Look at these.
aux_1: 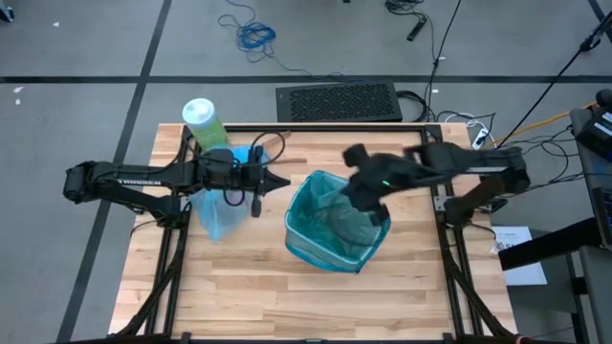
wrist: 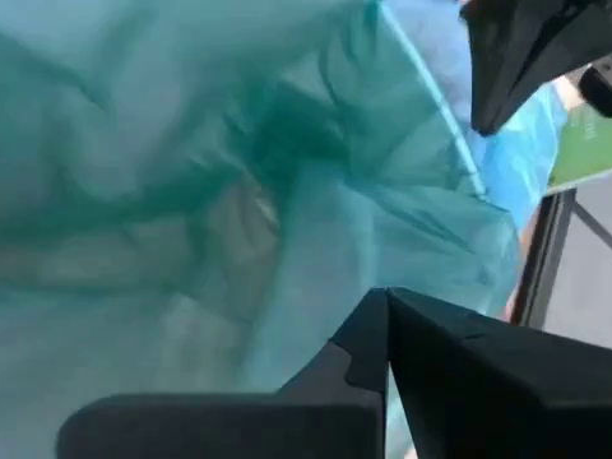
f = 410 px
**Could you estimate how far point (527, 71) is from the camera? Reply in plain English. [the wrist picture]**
The depth is 20.3 cm.

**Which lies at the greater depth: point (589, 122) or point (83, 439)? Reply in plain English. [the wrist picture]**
Point (589, 122), I'd say.

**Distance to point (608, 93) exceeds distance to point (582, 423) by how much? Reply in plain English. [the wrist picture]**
Just about 21.7 cm.

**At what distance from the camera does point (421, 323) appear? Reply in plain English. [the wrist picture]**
Approximately 8.1 cm.

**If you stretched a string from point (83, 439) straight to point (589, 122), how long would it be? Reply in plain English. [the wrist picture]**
About 60.9 cm, straight-line.

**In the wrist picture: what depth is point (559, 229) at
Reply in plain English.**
About 61.9 cm.

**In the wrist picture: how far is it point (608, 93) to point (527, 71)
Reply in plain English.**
9.3 cm

